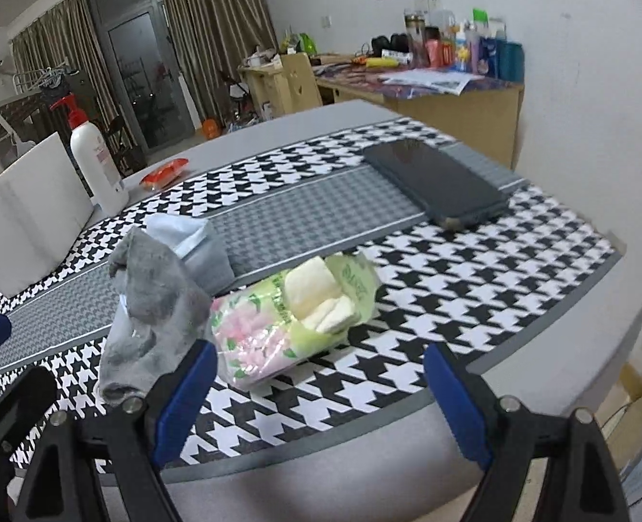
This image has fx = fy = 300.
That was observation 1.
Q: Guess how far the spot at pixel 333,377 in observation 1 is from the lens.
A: Approximately 0.146 m
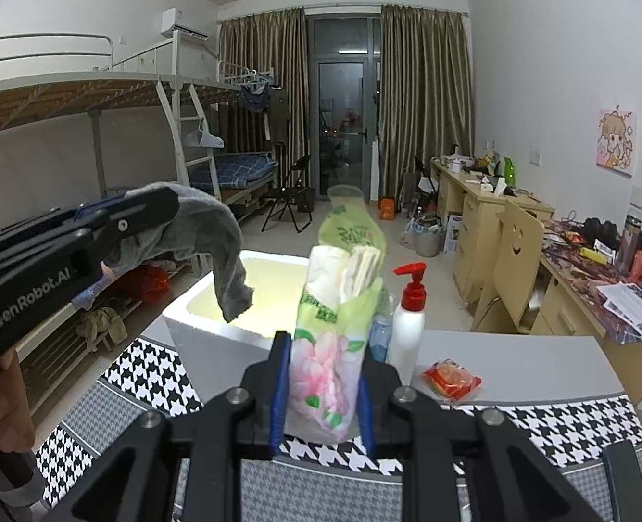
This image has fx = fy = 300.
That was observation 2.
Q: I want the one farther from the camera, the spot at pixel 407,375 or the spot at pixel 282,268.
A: The spot at pixel 282,268
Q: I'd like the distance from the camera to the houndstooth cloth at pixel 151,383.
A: Approximately 0.374 m
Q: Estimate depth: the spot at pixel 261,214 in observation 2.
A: Approximately 3.493 m
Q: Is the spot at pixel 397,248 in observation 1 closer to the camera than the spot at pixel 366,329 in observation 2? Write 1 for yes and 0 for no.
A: 0
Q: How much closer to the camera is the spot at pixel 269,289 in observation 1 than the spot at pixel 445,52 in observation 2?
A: 2.574 m
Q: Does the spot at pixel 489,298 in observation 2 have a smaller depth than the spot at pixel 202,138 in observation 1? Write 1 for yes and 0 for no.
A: 1
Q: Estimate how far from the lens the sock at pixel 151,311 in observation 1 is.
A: Approximately 0.163 m
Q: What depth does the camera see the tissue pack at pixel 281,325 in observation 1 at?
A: Approximately 0.142 m
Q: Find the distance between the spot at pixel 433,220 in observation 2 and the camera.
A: Approximately 2.441 m
